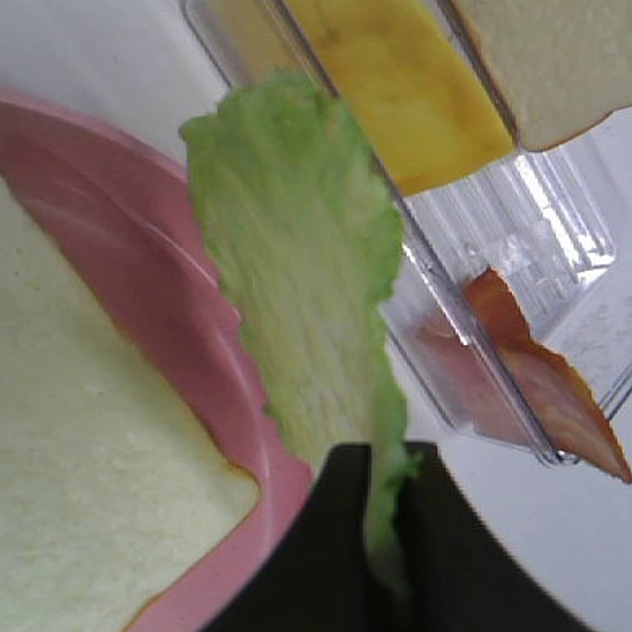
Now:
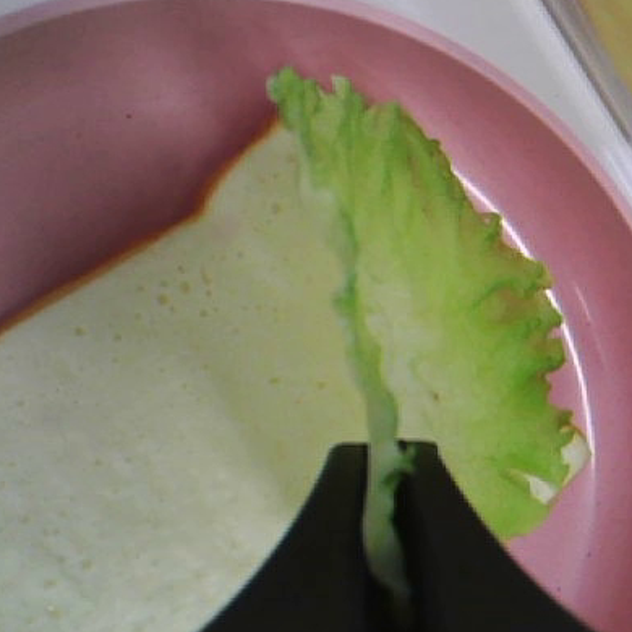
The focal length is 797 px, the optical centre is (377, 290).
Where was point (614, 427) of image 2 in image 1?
[295, 469]
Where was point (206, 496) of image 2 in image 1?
out of view
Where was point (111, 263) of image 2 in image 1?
out of view
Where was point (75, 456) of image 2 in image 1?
out of view
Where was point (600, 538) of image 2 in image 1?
hidden
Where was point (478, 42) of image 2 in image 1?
[174, 129]
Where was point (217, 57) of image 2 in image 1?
out of view
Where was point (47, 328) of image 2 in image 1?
out of view
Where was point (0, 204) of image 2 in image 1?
out of view
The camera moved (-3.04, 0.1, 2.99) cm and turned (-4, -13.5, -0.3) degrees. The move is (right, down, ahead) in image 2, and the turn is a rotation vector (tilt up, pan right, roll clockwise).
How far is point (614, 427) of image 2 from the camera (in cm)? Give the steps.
Match in image 1: (295, 469)
Lens distortion: small
Without the rotation = (295, 469) rotated by (4, 13.5, 0.3) degrees = (483, 412)
Disparity in x = 483 - 614 = -131 px
Pixels from centre = 483 - 377 = 106 px
Depth = (focal length · move right - pixels from centre · move ahead) / disparity = (797 · (-3.04) - 106 · 2.99) / (-131) = (-2422.88 - 316.94) / (-131) = -2739.82 / (-131) = 20.9 cm
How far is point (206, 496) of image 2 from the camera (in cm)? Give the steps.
Match in image 1: out of view, so can't triangulate
Depth by eye ≈ 15.6 cm
